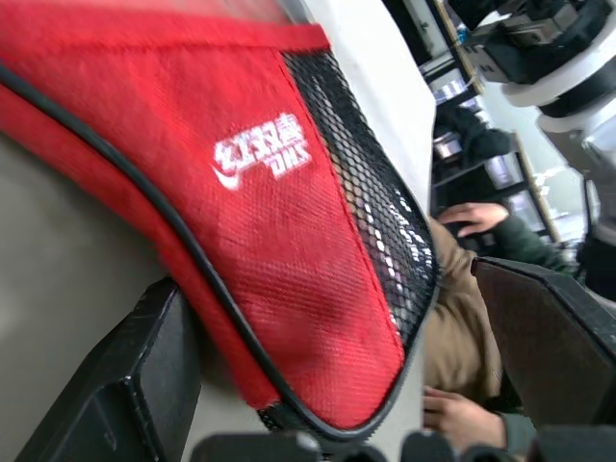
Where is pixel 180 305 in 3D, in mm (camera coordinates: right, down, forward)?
(-25, 15, 75)

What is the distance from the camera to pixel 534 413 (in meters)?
0.08

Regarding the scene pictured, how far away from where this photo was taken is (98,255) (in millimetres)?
83

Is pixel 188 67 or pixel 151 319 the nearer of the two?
pixel 151 319

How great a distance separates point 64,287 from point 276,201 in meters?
0.05

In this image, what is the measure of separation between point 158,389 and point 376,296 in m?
0.07

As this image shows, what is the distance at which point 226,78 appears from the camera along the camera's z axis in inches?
4.27

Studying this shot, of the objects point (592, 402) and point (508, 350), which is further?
point (508, 350)

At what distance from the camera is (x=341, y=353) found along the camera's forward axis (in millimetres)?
100

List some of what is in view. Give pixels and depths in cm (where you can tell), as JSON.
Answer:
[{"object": "black mesh pocket", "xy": [371, 213]}, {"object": "white logo", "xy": [262, 159], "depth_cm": 10.5}]

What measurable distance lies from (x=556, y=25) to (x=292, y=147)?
14.5cm

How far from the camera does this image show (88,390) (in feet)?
0.18

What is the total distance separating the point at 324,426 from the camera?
86mm

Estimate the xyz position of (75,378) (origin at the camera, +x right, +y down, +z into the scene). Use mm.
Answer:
(-37, 23, 60)

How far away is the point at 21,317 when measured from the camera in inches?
2.88

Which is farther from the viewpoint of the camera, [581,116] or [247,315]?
[581,116]

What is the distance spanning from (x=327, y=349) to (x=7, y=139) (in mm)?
85

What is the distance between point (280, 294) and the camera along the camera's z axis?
0.09 metres
